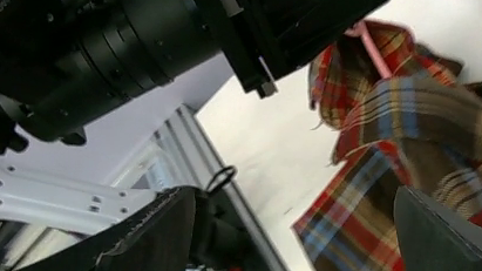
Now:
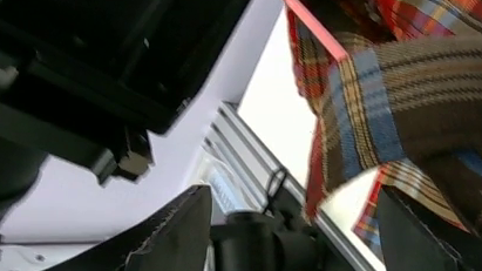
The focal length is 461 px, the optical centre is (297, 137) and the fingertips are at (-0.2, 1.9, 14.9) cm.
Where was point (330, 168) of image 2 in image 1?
[366, 132]
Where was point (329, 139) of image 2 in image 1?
[368, 118]
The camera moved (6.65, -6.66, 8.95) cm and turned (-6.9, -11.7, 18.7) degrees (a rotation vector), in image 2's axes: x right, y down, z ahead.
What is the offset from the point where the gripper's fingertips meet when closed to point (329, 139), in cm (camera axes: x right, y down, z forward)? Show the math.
In image 1: (368, 118)
Lens distortion: small
Without the rotation = (368, 118) rotated by (6.9, 11.7, -18.7) degrees = (449, 21)
Disparity in x = 449 - 329 = 120 px
Pixels from centre = 449 - 297 = 152 px
Depth = (focal length * move right - pixels from centre * move ahead) / disparity = (461 * 6.65 - 152 * 8.95) / 120 = (3065.65 - 1360.4) / 120 = 1705.25 / 120 = 14.2 cm
Right of the camera = (x - centre x) * depth / focal length = (329 - 297) * 14.2 / 461 = 1.0 cm
Down from the camera = (y - centre y) * depth / focal length = (139 - 137) * 14.2 / 461 = 0.1 cm
From the fingertips = (right, down, depth) - fingertips = (1.0, 0.1, 14.2) - (-0.2, 1.9, 14.9) = (1.2, -1.8, -0.7) cm
Between the fingers? maybe
